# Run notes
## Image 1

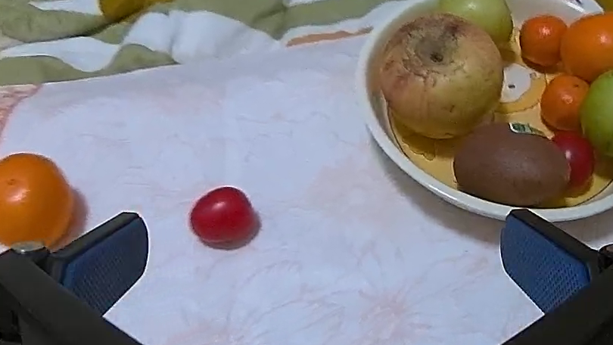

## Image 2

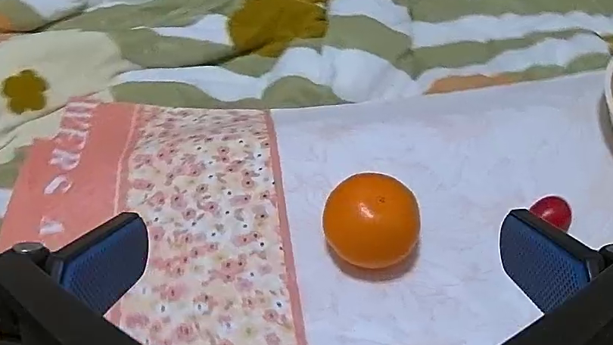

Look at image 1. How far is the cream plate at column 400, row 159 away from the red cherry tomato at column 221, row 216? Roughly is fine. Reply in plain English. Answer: Measured point to point, the cream plate at column 400, row 159 and the red cherry tomato at column 221, row 216 are 10 cm apart.
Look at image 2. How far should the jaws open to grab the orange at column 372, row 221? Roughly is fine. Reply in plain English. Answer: The orange at column 372, row 221 measures 6 cm across.
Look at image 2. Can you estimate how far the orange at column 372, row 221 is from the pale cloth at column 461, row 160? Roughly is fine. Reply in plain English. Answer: Between the pale cloth at column 461, row 160 and the orange at column 372, row 221, the distance is 12 cm.
